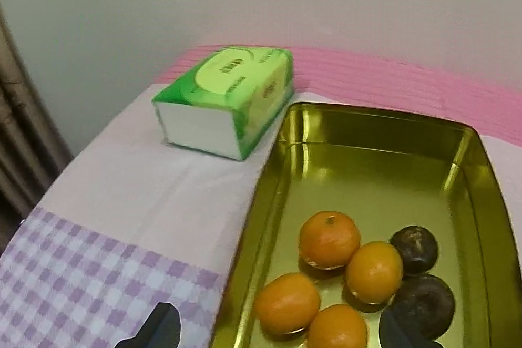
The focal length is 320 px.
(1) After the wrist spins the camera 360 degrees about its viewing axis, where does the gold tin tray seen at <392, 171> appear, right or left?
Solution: Right
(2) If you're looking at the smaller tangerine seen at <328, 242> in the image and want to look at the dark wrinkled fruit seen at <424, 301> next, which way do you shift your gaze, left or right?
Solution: Right
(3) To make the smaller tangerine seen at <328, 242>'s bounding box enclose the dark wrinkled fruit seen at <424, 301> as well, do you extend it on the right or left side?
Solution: Right
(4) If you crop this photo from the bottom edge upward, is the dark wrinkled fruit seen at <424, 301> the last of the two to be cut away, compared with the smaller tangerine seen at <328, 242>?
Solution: No
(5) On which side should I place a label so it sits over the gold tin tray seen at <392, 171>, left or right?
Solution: Right
